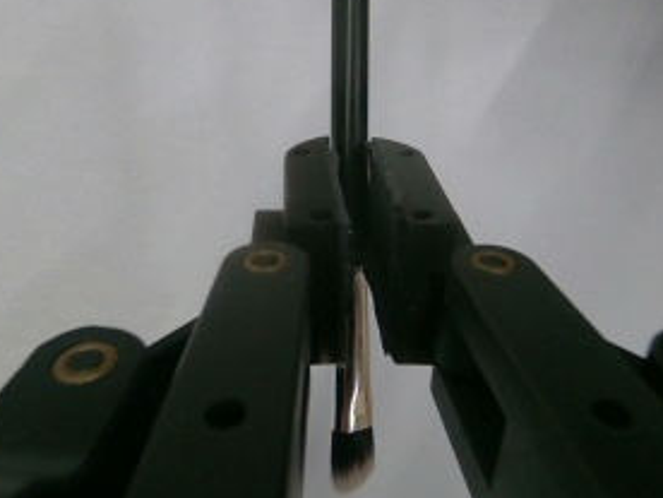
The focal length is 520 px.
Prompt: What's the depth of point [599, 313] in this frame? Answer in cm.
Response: It's about 18.8 cm away.

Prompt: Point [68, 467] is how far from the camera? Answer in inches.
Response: The camera is 2.0 in from point [68, 467].

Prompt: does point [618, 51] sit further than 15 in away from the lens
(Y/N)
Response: N.

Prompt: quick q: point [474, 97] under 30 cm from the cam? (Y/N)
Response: Y.

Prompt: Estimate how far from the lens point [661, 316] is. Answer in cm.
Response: 19.2 cm.

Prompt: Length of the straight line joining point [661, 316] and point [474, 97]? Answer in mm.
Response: Roughly 105 mm.

